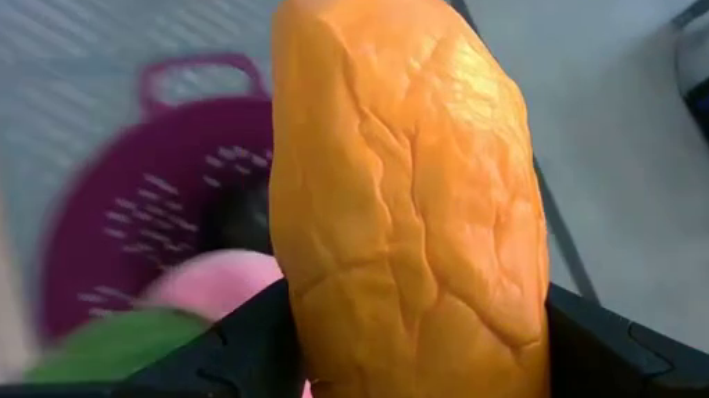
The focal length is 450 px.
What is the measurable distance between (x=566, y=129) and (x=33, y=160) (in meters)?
1.861

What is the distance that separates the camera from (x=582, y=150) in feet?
5.925

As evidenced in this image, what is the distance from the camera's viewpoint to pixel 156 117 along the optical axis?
181 millimetres

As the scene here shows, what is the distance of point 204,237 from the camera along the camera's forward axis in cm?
20.6

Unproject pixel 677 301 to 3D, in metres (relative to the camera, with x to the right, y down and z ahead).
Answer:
(1.286, 0.408, 1.714)

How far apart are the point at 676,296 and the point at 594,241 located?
0.442 metres

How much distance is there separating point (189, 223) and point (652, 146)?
228.8 cm

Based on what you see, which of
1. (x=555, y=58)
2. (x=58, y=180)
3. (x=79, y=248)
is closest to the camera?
(x=79, y=248)

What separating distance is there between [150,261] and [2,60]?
26.3 centimetres

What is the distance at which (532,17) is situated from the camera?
197.4cm

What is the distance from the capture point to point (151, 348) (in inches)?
5.13

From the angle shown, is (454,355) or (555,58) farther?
(555,58)

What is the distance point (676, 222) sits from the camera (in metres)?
1.867

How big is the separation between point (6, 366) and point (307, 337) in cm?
32.5

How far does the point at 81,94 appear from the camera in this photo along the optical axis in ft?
0.989

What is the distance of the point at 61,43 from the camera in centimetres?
31.7

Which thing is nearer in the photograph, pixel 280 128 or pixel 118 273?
pixel 280 128

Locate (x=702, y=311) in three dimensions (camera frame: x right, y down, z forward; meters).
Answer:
(1.417, 0.457, 1.745)

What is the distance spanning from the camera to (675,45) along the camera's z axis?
230.0 cm

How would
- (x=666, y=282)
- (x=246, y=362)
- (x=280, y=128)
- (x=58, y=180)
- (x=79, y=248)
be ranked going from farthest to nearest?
(x=666, y=282) → (x=58, y=180) → (x=79, y=248) → (x=280, y=128) → (x=246, y=362)

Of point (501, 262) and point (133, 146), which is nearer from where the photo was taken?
point (501, 262)

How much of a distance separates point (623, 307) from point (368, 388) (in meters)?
1.862

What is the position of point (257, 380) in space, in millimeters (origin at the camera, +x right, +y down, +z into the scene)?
(-14, 27, 67)
